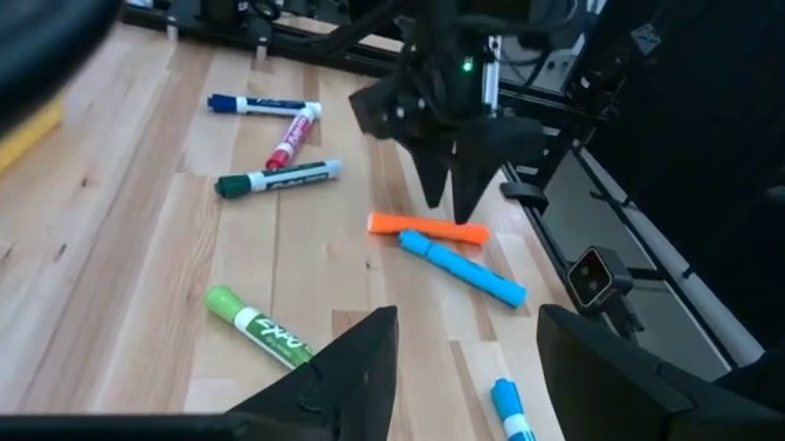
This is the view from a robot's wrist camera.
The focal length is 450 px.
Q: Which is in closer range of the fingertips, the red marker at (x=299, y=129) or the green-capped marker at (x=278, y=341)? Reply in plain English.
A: It would be the green-capped marker.
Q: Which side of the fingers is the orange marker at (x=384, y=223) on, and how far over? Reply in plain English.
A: 55 millimetres left, roughly.
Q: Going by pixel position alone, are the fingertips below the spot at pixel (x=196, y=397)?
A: No.
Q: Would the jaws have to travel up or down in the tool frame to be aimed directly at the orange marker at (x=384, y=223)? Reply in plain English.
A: It's down in the gripper's frame.
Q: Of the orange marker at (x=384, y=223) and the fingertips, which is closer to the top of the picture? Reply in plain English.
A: The orange marker at (x=384, y=223) is nearer the top of the picture than the fingertips.
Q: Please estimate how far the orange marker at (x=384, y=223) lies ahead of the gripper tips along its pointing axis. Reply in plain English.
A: It's 294 millimetres.
